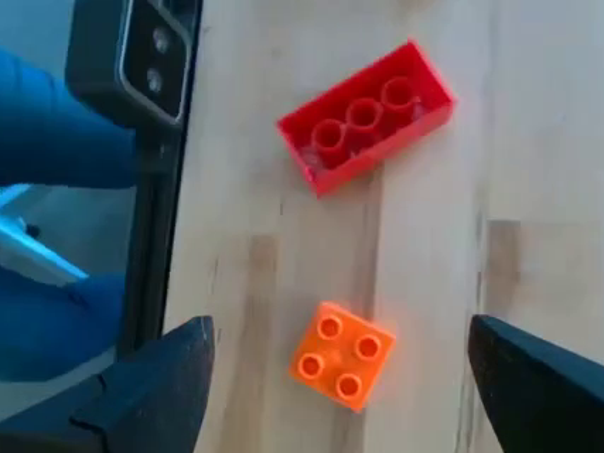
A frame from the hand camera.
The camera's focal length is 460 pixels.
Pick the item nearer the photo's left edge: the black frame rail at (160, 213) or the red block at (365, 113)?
The black frame rail.
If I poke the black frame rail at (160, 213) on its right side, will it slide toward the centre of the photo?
No.
